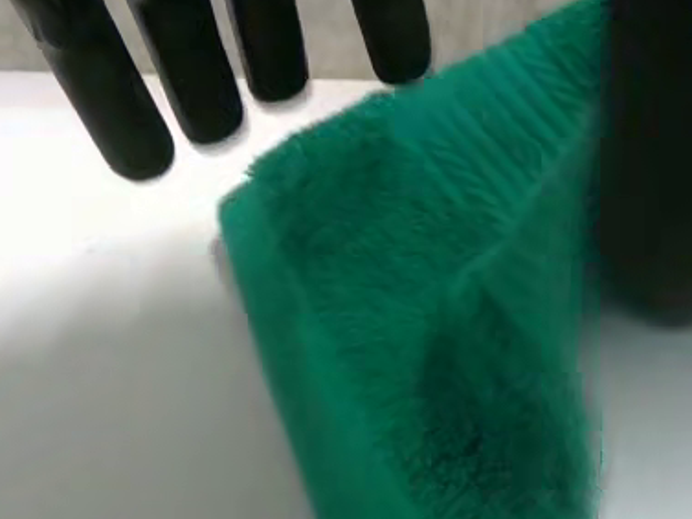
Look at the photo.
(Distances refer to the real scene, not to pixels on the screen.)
* **Euclidean distance the spot at (x=322, y=2) to the spot at (x=30, y=77):** 0.239 meters
* **the spot at (x=322, y=2) camera depth:** 0.588 meters
* **the spot at (x=37, y=92) camera depth:** 0.516 meters
* **measured depth of the spot at (x=6, y=19):** 0.569 meters
* **the spot at (x=30, y=77) camera distance:** 0.564 meters
* **the spot at (x=37, y=92) to the spot at (x=6, y=19) dist:** 0.101 meters
* **estimated depth of the spot at (x=21, y=61):** 0.582 meters
